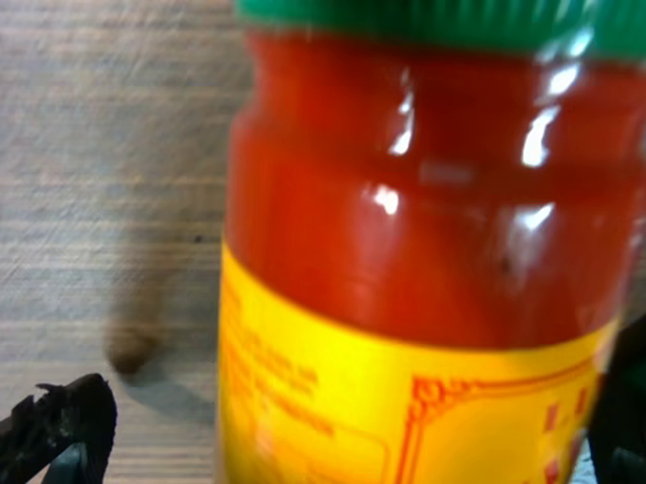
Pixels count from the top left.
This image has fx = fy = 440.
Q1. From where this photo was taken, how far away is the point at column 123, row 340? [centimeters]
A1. 10.0 centimeters

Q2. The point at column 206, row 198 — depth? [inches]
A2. 3.1 inches

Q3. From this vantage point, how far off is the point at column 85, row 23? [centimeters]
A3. 6.6 centimeters

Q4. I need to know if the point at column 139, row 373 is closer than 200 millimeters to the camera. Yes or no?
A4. Yes

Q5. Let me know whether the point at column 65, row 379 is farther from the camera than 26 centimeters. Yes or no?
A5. No

